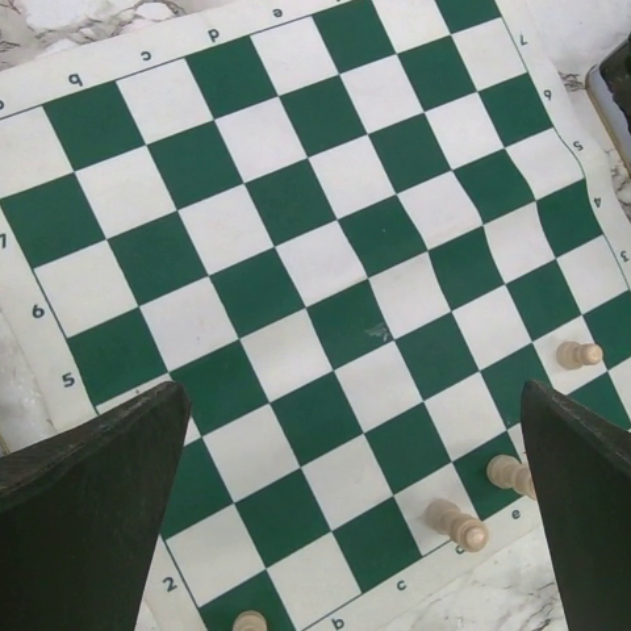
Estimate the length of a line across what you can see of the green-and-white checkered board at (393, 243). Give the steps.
Actual size ~ 32.9 cm
Opposite edges: (50, 410), (593, 147)
Size in the image = sqrt((593 - 50)**2 + (410 - 147)**2) = 603 px
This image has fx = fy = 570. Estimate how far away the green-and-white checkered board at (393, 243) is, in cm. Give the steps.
Depth = focal length * actual size / size in the image = 570 * 32.9 / 603 = 31.1 cm
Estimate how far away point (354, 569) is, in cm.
29.5
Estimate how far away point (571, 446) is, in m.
0.112
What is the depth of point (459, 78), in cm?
33.3
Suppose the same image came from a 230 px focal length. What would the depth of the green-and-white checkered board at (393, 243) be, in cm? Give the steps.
Depth = focal length * actual size / size in the image = 230 * 32.9 / 603 = 12.5 cm
